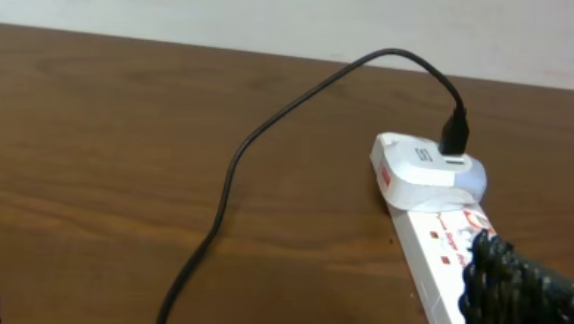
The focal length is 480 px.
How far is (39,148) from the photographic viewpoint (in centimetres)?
38.7

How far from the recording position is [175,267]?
0.31 m

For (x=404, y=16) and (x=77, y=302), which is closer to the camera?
(x=77, y=302)

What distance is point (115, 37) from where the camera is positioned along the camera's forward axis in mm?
595

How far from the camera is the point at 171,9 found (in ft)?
1.89

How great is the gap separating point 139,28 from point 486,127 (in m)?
0.42

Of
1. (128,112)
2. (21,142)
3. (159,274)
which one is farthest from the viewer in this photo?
(128,112)

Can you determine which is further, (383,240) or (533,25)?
(533,25)

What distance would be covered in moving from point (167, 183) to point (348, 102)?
243 millimetres

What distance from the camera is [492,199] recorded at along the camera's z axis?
431 millimetres

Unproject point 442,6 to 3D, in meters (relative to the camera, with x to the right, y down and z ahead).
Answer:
(0.186, -0.189, 0.593)

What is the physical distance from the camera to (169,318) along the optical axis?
282 millimetres

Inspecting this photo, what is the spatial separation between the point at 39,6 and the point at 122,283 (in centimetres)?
43.8

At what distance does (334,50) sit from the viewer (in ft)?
2.03

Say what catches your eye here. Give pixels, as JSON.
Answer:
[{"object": "cable", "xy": [231, 174]}]

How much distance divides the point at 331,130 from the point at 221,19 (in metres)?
0.22

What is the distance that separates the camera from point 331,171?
0.43m

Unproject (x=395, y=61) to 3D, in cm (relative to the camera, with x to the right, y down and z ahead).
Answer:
(13.7, -13.1, 63.2)
